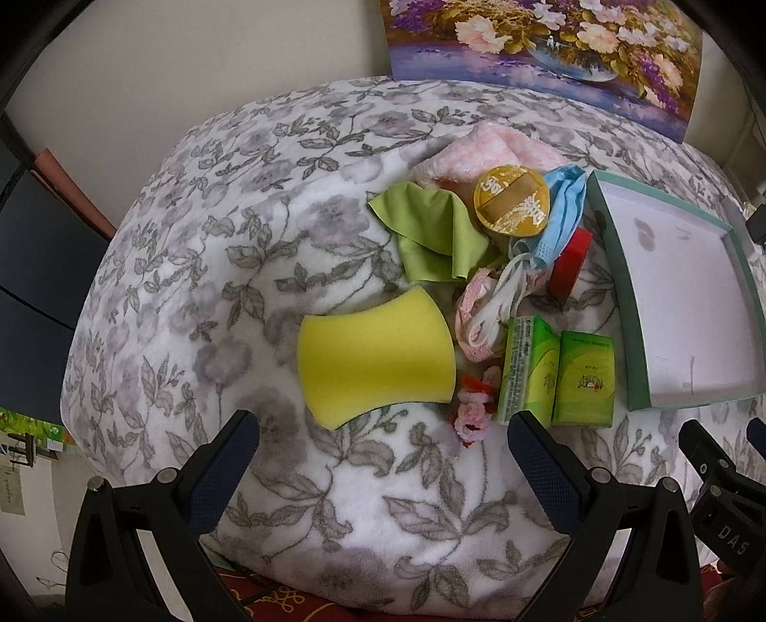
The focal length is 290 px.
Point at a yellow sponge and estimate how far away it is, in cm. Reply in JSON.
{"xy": [392, 353], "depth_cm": 17.5}
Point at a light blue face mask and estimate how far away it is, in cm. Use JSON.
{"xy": [530, 253], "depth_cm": 15.5}
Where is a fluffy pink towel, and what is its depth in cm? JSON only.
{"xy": [490, 145], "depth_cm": 18.5}
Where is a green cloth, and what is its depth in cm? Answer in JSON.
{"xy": [443, 247], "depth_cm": 21.2}
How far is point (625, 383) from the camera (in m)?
0.168
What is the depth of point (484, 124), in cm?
19.4
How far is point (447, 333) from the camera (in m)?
0.176
